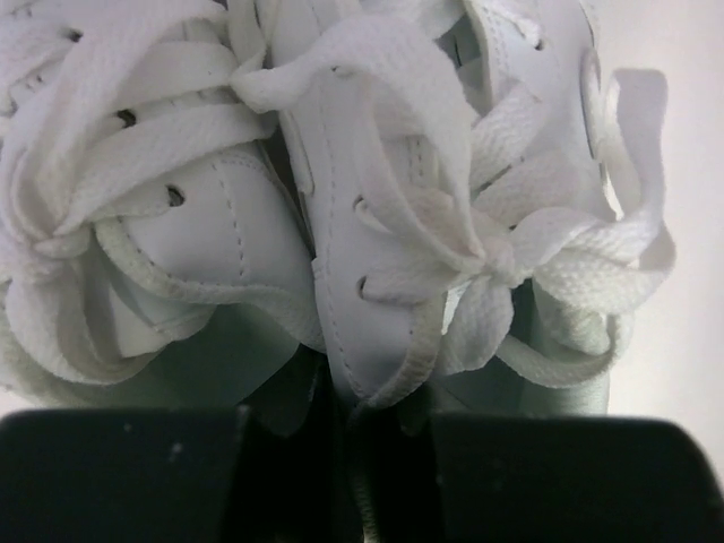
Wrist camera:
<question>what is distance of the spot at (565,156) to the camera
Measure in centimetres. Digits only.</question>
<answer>11.1</answer>
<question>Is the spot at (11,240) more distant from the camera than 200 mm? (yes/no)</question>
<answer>No.</answer>
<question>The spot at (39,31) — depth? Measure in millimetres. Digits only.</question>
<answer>82</answer>
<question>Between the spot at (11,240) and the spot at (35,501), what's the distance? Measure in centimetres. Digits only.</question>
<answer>7.3</answer>
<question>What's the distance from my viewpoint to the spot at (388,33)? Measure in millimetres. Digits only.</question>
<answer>81</answer>
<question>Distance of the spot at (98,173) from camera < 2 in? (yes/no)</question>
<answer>No.</answer>
